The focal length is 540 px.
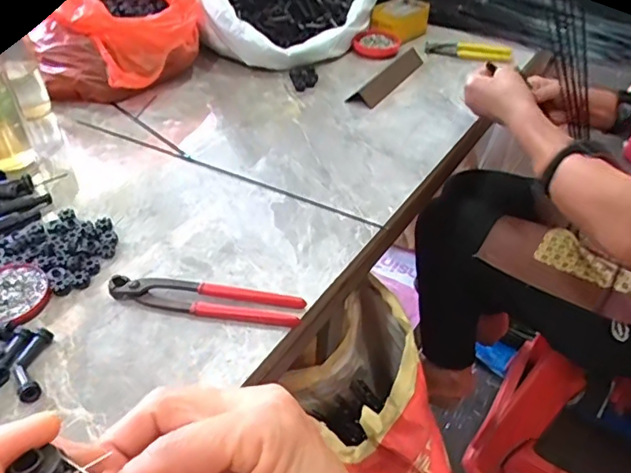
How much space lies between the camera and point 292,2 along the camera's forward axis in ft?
3.307

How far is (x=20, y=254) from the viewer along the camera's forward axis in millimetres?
590

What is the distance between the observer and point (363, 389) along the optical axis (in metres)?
0.803

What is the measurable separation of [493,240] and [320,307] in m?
0.440

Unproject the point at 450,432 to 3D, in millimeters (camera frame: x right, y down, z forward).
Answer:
(317, 460, 1264)

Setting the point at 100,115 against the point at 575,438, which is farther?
the point at 575,438

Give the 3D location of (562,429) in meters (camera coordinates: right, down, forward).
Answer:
(0.500, 0.391, 1.089)

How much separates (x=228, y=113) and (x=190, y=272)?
35.7 centimetres

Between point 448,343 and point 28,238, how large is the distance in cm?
95.0

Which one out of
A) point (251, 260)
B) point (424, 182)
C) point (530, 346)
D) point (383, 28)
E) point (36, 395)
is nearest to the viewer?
point (36, 395)

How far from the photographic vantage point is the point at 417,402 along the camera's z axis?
0.665 meters

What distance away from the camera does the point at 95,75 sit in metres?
0.838

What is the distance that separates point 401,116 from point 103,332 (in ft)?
1.832

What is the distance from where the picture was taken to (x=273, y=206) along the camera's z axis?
2.230ft

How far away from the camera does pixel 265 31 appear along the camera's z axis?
0.918 meters

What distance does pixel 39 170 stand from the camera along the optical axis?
740mm

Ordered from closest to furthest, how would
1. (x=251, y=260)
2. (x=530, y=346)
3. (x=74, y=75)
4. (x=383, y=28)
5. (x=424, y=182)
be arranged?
(x=251, y=260) → (x=424, y=182) → (x=74, y=75) → (x=383, y=28) → (x=530, y=346)

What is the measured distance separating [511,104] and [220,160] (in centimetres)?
40.1

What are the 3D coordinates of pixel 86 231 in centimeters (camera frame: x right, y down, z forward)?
(-26.4, -0.6, 62.1)

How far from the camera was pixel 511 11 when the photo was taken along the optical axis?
1.060 meters

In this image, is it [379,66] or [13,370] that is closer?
[13,370]

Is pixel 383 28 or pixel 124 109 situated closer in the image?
pixel 124 109

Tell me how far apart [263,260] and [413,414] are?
269mm
